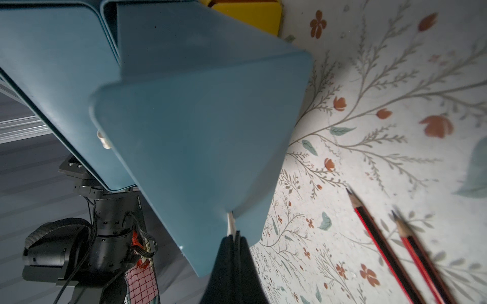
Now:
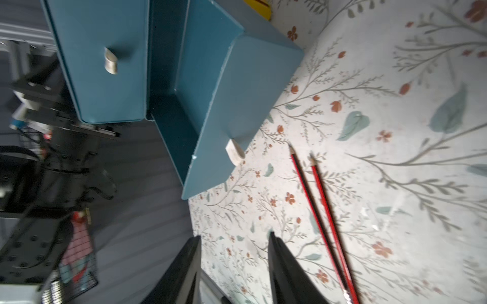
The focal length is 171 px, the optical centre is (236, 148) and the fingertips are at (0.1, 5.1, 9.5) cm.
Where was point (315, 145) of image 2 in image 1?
[401, 196]
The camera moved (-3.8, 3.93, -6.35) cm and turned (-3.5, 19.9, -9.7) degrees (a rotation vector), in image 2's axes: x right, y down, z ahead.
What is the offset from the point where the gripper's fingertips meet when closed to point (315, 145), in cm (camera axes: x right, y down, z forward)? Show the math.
In image 1: (401, 196)
Lens distortion: small
Without the rotation = (401, 196) rotated by (3.5, -19.9, 9.7) degrees = (304, 193)
Disparity in y = 193 - 145 = 48 px
Pixels from centre = 193 - 148 = 45 px
Depth = (focal length × move down - pixels from centre × move ahead) / disparity = (171 × 3.93 - 45 × (-6.35)) / 48 = (672.03 - (-285.75)) / 48 = 957.78 / 48 = 20.0 cm
Right of the camera = (x - centre x) × depth / focal length = (315 - 236) × 20.0 / 171 = 9.2 cm
Down from the camera = (y - centre y) × depth / focal length = (145 - 148) × 20.0 / 171 = -0.4 cm
From the fingertips = (right, down, depth) - fingertips = (9.2, -0.4, 20.0) - (0.1, 5.1, 9.5) = (9.1, -5.5, 10.5) cm
If I closed now, would that point be between the fingertips? no
